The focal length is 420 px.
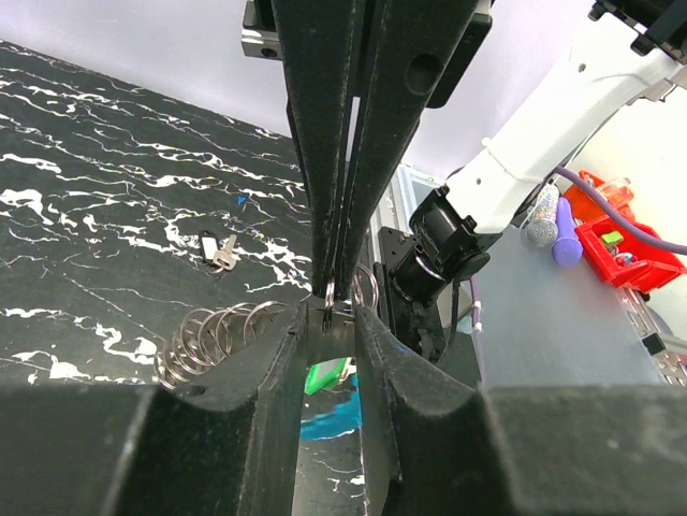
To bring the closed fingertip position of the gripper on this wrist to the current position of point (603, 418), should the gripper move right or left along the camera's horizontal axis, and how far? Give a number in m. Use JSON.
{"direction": "right", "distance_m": 0.023}

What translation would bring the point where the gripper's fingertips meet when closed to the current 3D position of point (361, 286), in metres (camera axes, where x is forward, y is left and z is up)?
(0.367, -0.033, -0.012)

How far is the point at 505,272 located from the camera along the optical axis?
663 mm

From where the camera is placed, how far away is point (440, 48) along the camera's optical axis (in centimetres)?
9.5

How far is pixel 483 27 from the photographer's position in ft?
0.388

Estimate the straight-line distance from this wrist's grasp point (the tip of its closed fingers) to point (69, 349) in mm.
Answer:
284

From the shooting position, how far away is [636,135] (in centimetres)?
221.2

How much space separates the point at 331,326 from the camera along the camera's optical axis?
0.471 ft

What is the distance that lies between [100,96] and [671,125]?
254.4cm

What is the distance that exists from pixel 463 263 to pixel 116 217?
0.365 metres

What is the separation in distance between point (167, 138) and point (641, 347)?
79.7 centimetres

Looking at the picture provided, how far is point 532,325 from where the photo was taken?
23.85 inches

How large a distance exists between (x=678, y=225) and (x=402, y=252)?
2.086 meters

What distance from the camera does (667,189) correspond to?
2.047 m

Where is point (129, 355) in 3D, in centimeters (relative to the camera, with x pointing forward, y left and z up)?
(34.9, 17.2, -7.8)

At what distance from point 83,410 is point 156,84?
0.670 metres

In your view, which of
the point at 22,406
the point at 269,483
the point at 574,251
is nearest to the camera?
the point at 22,406

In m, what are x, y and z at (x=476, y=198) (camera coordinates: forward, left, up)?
(0.409, -0.137, 0.061)

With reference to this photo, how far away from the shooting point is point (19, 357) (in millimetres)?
315

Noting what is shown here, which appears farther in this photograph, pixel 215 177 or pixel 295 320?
pixel 215 177

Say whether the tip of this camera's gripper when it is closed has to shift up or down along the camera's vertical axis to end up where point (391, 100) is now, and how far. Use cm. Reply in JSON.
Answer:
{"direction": "up", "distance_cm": 5.8}

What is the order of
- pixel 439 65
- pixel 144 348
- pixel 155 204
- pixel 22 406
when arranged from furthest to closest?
pixel 155 204 → pixel 144 348 → pixel 439 65 → pixel 22 406

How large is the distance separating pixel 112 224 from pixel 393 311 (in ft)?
1.047

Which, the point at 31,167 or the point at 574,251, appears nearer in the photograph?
the point at 31,167

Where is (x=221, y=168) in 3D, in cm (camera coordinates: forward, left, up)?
(54.7, 14.8, 12.1)

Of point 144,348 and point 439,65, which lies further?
point 144,348

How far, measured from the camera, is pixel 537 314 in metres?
0.627
